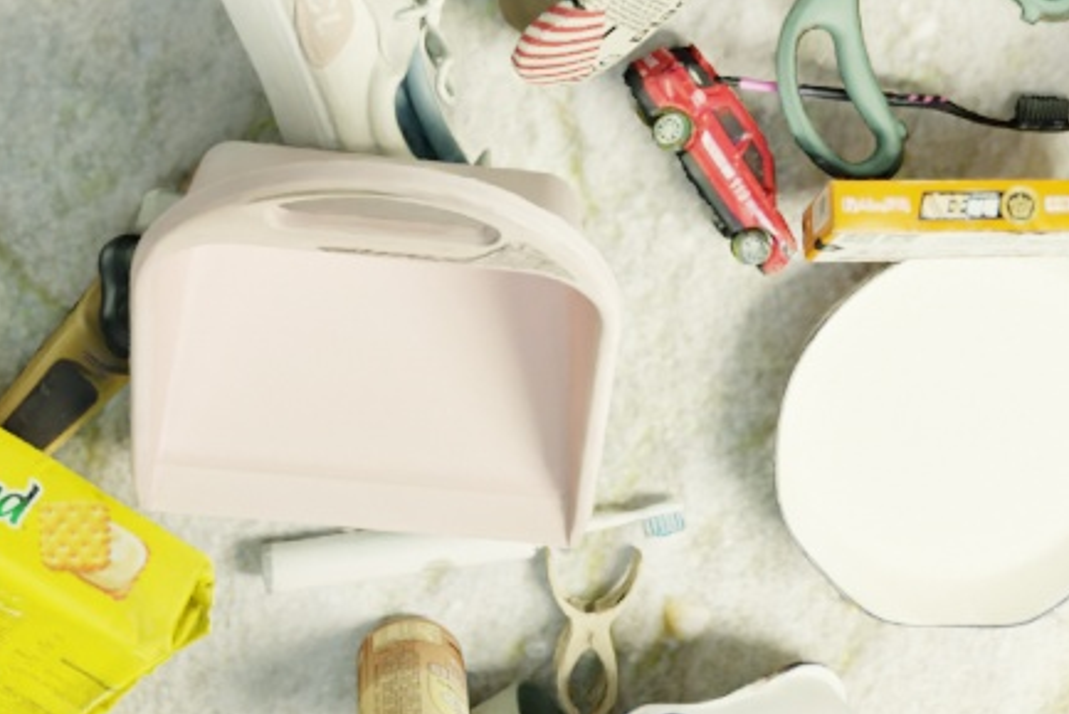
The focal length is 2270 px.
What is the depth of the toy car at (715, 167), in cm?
105.4
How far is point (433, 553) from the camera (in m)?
1.160
